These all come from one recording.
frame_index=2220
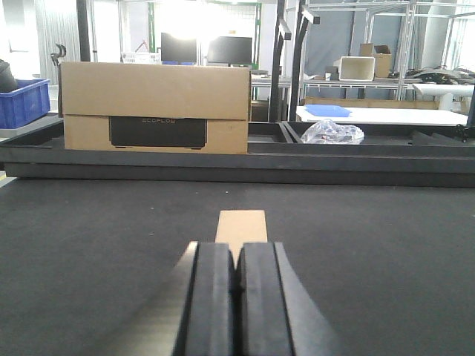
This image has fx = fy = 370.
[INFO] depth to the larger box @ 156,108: 37 inches.
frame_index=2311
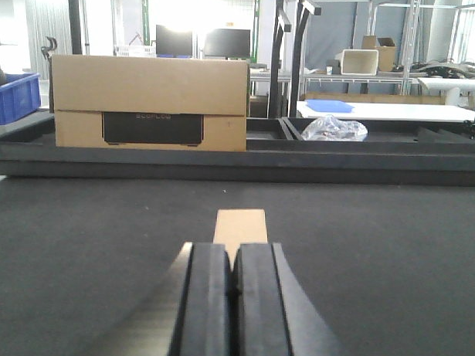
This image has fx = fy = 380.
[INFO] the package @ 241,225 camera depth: 17 inches.
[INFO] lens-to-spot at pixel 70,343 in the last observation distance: 18 inches.
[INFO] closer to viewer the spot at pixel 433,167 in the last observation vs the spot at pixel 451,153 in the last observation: The spot at pixel 433,167 in the last observation.
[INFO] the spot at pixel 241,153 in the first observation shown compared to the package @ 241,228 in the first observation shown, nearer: The package @ 241,228 in the first observation shown.
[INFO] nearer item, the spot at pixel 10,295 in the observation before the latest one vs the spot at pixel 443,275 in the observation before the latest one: The spot at pixel 10,295 in the observation before the latest one.
